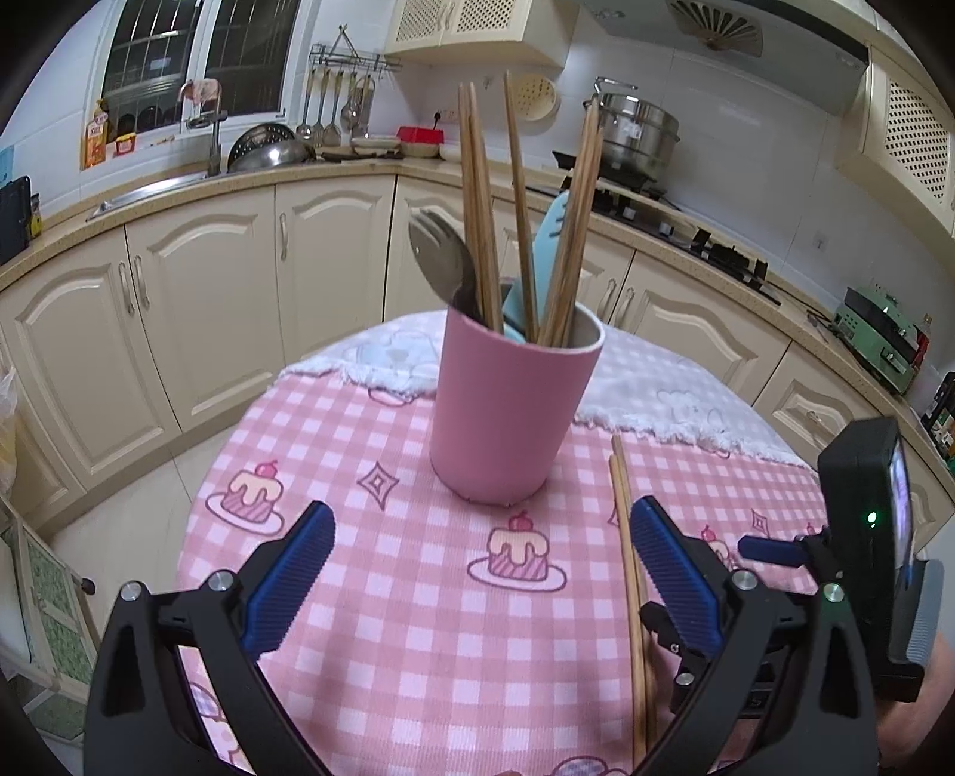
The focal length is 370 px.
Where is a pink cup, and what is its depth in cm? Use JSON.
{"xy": [505, 402], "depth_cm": 16.9}
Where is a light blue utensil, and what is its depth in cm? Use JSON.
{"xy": [545, 240], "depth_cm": 20.4}
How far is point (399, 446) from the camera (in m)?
0.238
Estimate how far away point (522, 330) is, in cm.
20.7
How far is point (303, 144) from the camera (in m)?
0.859
